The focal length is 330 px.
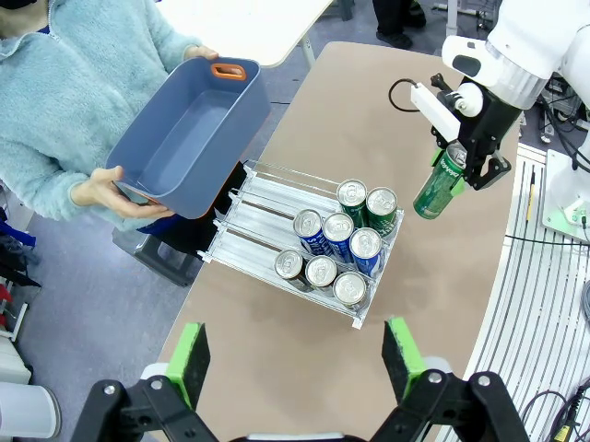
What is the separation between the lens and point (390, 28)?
6.584 ft

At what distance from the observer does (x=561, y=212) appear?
2.193 feet

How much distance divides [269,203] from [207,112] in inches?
9.61

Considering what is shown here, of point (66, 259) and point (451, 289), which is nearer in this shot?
point (451, 289)

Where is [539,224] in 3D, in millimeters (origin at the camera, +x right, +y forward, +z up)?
(622, 693, -1)

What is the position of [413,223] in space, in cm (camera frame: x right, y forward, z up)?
(23.7, 64.9, 0.1)

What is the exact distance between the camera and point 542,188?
2.373ft

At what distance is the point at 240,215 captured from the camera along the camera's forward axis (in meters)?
0.753

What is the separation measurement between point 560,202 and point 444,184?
0.507 metres

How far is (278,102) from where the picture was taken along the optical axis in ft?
7.030

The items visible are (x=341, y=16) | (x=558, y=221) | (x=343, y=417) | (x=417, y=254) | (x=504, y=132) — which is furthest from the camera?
(x=341, y=16)

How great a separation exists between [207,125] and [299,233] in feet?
0.933

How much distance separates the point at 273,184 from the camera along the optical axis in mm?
761

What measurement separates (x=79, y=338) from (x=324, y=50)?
215.9cm

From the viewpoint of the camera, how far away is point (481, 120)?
0.327 meters

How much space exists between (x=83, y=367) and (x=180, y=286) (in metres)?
0.918

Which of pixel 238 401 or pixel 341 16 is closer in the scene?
pixel 238 401

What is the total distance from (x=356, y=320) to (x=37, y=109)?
2.331 feet

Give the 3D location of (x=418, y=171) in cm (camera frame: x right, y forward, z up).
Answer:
(26.5, 68.8, 11.4)

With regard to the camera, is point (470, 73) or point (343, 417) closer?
point (470, 73)

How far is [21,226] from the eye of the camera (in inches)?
93.88

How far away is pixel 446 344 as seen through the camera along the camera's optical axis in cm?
54.3

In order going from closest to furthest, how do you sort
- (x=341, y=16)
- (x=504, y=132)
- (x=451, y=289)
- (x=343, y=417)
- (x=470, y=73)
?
1. (x=470, y=73)
2. (x=504, y=132)
3. (x=343, y=417)
4. (x=451, y=289)
5. (x=341, y=16)
